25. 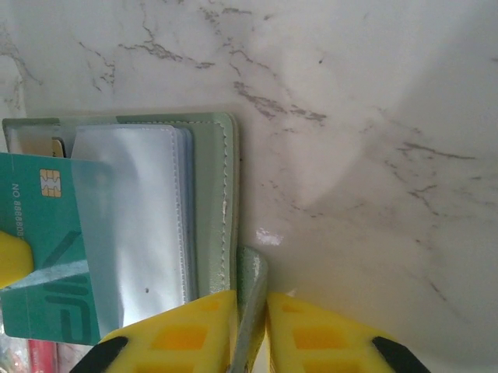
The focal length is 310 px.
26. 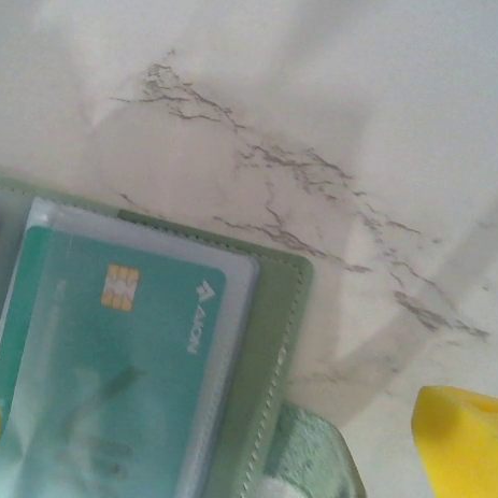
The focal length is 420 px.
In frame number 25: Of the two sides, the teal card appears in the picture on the left.
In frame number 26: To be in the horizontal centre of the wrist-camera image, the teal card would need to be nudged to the right.
